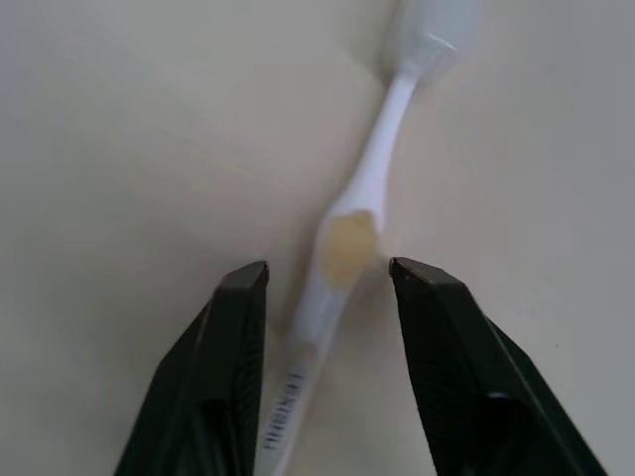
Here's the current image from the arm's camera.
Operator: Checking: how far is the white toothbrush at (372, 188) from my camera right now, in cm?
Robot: Its depth is about 9.9 cm.
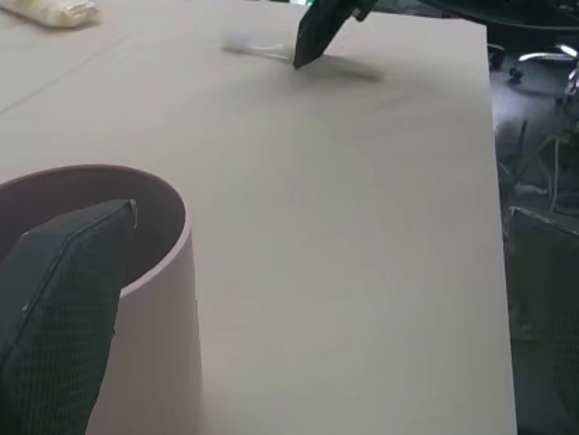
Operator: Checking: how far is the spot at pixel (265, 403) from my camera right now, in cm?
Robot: Its depth is about 23.4 cm.
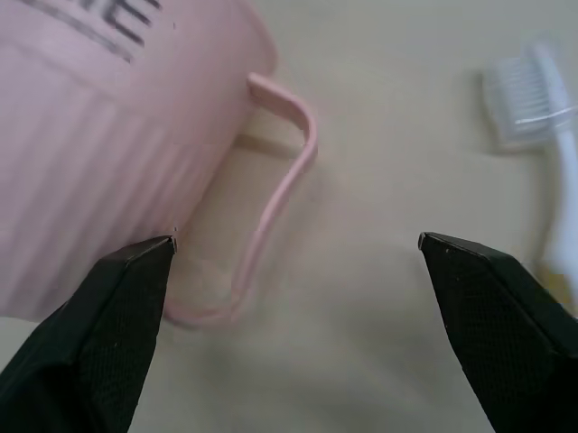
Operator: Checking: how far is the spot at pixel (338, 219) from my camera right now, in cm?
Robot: Its depth is about 13.1 cm.
